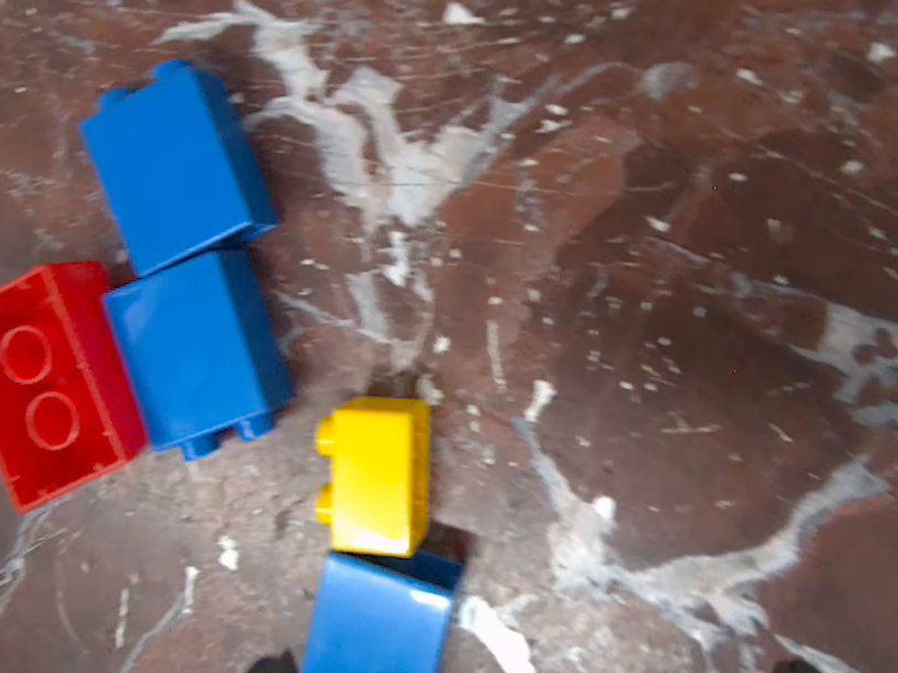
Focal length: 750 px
(1) If the camera panned left, would the blue lego near 189,200's distance from the centre of the view grow?
Solution: No
(2) Which side of the blue lego near 189,200 would you tap to send it toward the middle of the picture, left or right?
Solution: Left
